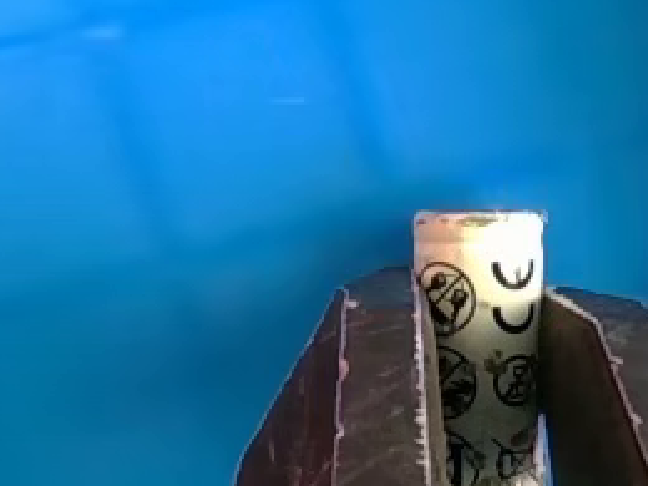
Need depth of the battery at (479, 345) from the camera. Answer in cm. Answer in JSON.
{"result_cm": 10}
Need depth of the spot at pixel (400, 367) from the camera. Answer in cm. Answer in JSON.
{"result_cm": 8}
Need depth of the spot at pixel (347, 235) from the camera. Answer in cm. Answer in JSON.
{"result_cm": 11}
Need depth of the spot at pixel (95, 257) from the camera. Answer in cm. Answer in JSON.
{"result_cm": 11}
